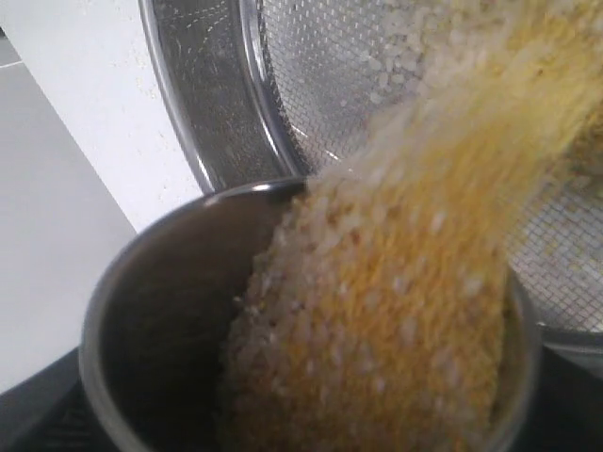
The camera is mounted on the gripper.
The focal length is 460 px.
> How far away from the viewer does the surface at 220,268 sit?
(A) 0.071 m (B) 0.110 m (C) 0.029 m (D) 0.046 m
B
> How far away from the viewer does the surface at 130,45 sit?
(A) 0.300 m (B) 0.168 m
A
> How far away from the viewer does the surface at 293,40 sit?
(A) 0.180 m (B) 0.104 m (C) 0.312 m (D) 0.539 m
A
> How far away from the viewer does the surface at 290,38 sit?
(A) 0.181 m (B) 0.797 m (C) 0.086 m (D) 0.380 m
A
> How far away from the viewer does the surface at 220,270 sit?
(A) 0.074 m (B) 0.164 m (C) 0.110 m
C
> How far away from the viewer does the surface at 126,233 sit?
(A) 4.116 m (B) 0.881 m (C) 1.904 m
B
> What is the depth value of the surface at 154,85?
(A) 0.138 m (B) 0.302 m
B
